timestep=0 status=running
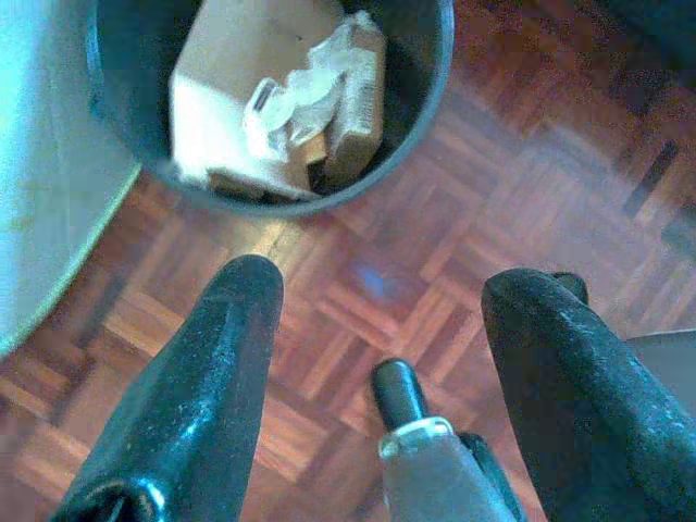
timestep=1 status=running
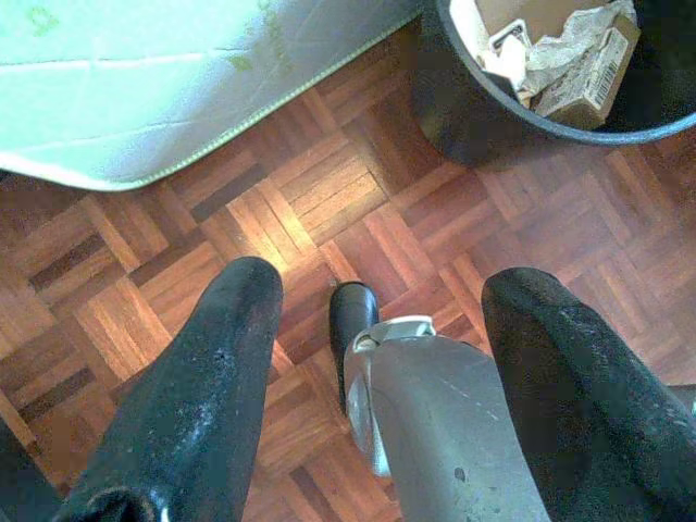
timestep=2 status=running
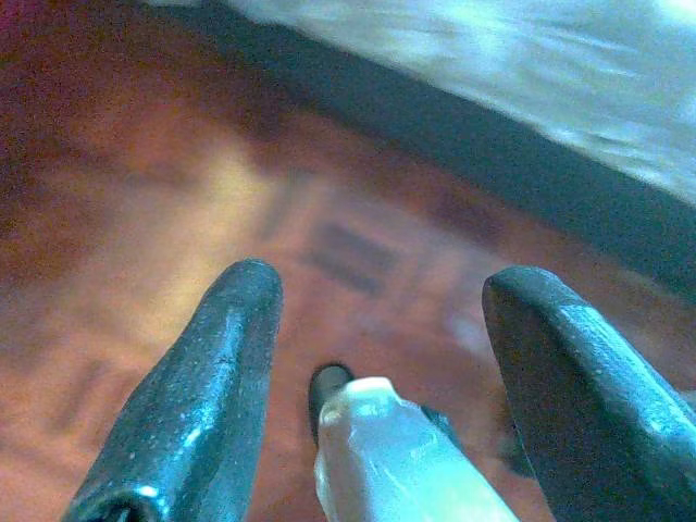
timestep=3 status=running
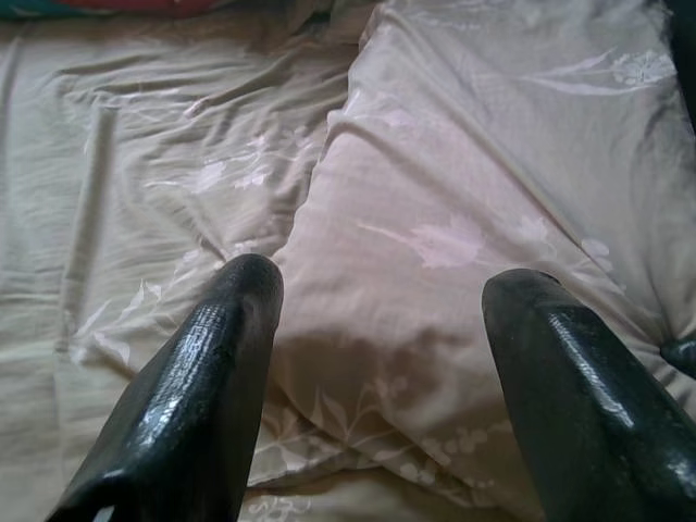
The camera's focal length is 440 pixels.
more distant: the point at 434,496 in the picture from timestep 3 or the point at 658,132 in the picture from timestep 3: the point at 658,132 in the picture from timestep 3
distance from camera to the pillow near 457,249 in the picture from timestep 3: 335 mm
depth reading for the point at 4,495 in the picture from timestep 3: 344 mm
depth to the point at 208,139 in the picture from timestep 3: 601 mm
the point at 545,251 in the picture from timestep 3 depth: 320 mm
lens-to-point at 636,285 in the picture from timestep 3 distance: 289 mm
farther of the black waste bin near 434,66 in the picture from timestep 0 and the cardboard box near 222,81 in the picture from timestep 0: the cardboard box
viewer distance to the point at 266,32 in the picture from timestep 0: 446 mm
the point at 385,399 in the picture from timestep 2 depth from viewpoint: 301 mm
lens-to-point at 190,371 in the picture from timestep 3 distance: 61 mm
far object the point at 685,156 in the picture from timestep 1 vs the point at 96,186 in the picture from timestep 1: the point at 685,156 in the picture from timestep 1
